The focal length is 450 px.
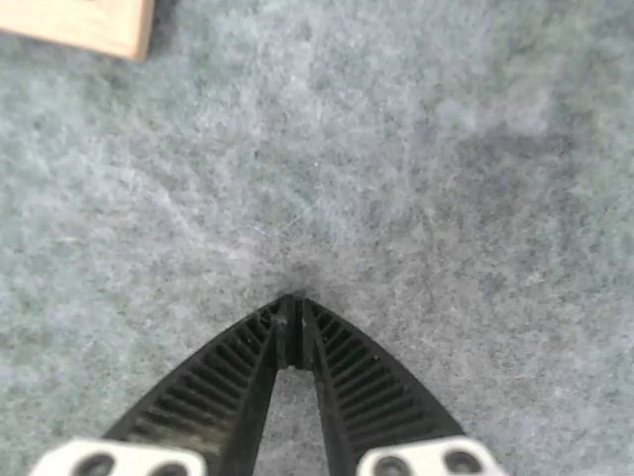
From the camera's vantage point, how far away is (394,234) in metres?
0.117

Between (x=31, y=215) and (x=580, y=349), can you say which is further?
(x=580, y=349)

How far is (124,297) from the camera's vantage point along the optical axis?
114 mm

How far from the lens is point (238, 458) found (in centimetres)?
8.3

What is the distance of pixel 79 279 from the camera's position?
4.39 inches

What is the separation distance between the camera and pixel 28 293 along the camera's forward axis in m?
0.111

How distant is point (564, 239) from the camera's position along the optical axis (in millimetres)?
122

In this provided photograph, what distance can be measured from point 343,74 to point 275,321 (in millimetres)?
61

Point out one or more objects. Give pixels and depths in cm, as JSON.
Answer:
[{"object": "square wooden tray", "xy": [69, 20], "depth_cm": 9.2}]

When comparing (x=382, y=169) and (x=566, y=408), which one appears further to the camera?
(x=566, y=408)

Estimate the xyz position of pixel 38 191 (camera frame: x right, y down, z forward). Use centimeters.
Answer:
(-6.8, -1.1, 10.6)

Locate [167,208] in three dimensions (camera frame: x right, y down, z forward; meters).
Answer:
(-0.039, -0.007, 0.110)

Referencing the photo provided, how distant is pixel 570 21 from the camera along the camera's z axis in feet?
0.353

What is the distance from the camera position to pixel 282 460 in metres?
0.129

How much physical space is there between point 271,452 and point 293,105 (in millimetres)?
96

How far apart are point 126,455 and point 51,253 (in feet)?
0.199

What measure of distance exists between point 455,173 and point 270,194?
47mm
